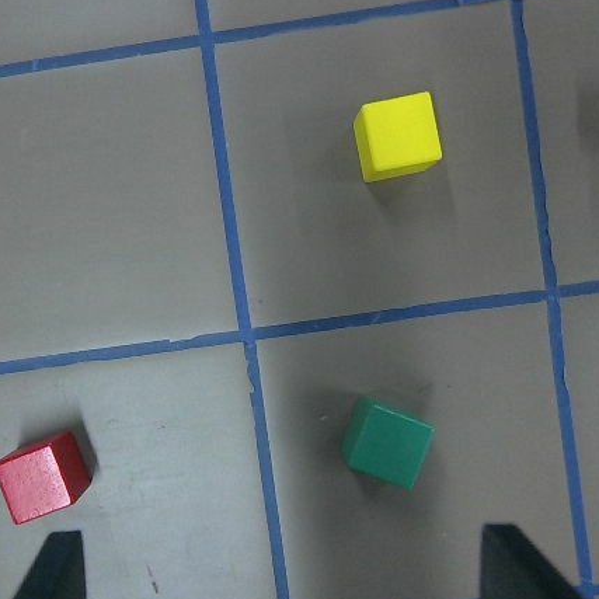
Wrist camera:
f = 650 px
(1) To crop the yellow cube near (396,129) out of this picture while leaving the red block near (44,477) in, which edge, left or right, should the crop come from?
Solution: right
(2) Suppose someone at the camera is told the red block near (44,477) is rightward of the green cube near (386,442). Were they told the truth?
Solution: no
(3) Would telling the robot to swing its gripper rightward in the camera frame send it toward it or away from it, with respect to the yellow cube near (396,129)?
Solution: toward it
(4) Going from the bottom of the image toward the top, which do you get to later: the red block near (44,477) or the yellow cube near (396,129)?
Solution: the yellow cube
